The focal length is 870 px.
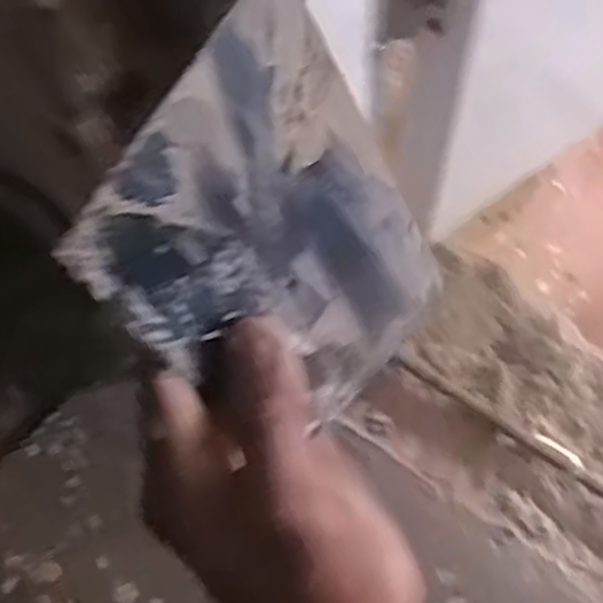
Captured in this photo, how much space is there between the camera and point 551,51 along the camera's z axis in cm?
104.3

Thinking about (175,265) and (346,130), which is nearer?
(175,265)

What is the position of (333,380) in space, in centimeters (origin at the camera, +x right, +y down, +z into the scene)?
(1.1, 2.8, 31.2)

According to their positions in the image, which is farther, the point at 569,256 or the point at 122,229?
the point at 569,256

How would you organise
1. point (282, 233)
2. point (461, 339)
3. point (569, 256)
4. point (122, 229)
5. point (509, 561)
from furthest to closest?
point (569, 256) > point (461, 339) > point (509, 561) > point (282, 233) > point (122, 229)

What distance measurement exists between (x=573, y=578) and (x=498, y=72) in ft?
2.221

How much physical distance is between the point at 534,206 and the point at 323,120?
2.320 feet

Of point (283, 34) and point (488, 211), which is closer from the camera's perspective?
point (283, 34)

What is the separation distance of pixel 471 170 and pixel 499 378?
0.511m

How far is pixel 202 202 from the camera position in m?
0.251

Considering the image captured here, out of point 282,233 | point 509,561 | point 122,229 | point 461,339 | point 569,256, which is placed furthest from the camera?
point 569,256

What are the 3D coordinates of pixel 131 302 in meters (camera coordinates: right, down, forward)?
(-0.046, 0.000, 0.244)

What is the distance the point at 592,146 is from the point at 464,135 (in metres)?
0.153

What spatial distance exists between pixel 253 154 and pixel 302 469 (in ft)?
0.306

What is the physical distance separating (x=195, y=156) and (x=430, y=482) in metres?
0.362

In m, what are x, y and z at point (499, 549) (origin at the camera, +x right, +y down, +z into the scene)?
(0.125, 0.157, 0.535)

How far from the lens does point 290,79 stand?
0.258 m

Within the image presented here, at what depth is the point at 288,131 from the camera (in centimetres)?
26.4

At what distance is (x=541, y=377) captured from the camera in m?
0.586

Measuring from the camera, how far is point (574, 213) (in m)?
0.935

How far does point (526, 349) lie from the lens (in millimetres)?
593

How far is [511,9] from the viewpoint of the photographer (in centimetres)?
102.6

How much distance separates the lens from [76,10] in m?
0.338
